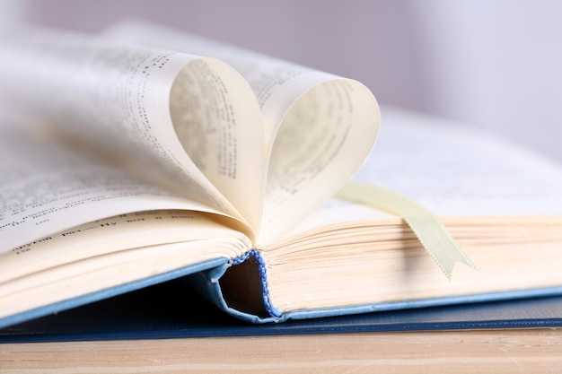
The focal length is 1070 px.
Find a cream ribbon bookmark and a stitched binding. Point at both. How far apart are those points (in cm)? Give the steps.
Cream ribbon bookmark: at (414, 221), depth ≈ 31.3 cm
Stitched binding: at (261, 279), depth ≈ 29.4 cm
Difference across the image ≈ 4.7 cm
Depth difference = 31.3 - 29.4 = 1.9 cm
Distance = √(difference across the image² + depth difference²) = √(4.7² + 1.9²) = 5.1 cm
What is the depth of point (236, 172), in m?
0.31
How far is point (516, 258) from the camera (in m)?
0.32
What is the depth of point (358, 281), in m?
0.31
